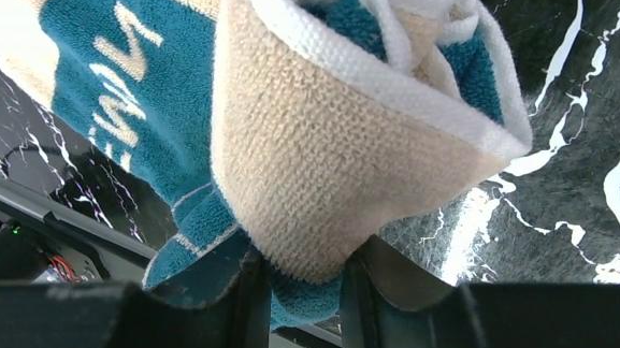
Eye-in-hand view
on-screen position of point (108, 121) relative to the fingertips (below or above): Above.
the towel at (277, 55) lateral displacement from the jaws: Left 0.4 cm.
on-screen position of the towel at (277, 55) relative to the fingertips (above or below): Above.
